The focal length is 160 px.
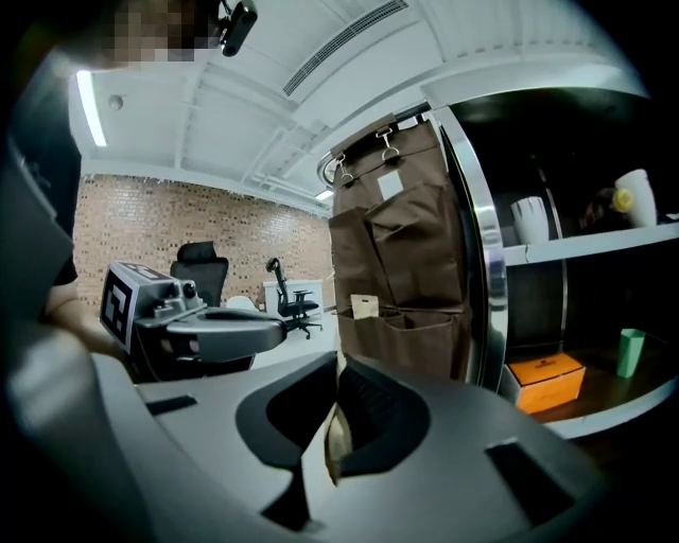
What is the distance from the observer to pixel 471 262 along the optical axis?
7.27 inches

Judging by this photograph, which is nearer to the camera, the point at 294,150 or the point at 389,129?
the point at 389,129

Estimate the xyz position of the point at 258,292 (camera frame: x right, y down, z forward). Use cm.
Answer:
(-140.1, 38.1, 257.4)

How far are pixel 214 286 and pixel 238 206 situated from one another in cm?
199.9

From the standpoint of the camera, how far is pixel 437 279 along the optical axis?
205 millimetres

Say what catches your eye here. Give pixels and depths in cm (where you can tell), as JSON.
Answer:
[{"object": "packet", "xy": [333, 447]}, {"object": "organizer", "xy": [408, 265], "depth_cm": 22.1}]

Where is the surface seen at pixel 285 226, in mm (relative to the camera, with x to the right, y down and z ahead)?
(-1074, -873, 3048)

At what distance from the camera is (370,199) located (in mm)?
287

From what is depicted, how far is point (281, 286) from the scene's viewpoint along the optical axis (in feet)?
6.732

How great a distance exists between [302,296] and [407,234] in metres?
2.134

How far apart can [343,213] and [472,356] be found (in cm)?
31.3

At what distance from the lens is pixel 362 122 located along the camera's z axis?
1.501 meters

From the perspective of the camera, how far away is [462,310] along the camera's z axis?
19.3 centimetres

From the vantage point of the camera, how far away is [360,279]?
30.6cm

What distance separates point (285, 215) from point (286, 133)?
1663 mm

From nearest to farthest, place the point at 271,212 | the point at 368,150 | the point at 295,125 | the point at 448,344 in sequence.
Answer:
the point at 448,344 → the point at 368,150 → the point at 295,125 → the point at 271,212

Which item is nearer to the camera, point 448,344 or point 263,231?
point 448,344

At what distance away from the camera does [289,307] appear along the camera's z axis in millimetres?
2116
